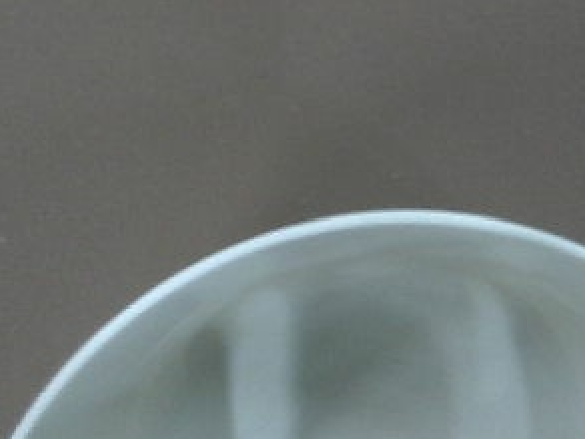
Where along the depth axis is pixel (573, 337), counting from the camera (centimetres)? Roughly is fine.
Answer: 16 centimeters.
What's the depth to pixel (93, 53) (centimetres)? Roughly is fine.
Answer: 17 centimeters.
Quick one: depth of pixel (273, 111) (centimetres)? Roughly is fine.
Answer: 17 centimeters.
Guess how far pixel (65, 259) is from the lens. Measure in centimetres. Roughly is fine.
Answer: 17 centimeters.
